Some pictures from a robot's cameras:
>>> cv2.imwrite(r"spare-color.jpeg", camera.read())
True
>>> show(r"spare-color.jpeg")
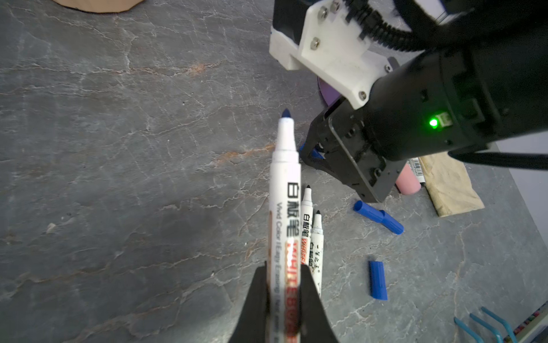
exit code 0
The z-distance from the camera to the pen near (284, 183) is 0.07 m.
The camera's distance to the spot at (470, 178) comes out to 0.37 m.
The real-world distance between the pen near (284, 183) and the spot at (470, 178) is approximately 0.47 m.
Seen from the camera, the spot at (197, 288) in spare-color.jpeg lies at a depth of 0.15 m.
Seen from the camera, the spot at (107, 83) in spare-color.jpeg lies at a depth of 0.17 m.
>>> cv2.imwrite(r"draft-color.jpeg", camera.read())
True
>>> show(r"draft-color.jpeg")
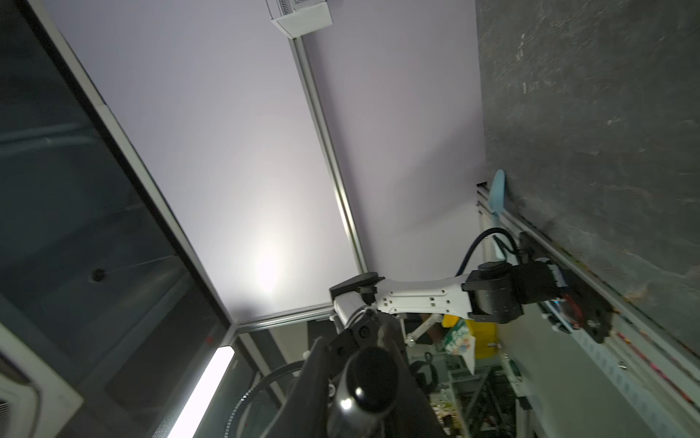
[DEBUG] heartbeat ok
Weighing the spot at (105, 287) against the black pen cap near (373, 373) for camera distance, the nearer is the black pen cap near (373, 373).
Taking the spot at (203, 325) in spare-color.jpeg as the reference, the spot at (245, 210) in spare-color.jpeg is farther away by 0.04 m.
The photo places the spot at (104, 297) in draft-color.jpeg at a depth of 1.91 m.
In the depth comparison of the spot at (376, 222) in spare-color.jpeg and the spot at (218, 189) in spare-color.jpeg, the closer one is the spot at (218, 189) in spare-color.jpeg.
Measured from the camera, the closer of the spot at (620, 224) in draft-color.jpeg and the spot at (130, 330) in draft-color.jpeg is the spot at (620, 224) in draft-color.jpeg.
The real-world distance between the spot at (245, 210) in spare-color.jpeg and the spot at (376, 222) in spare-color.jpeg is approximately 0.17 m.
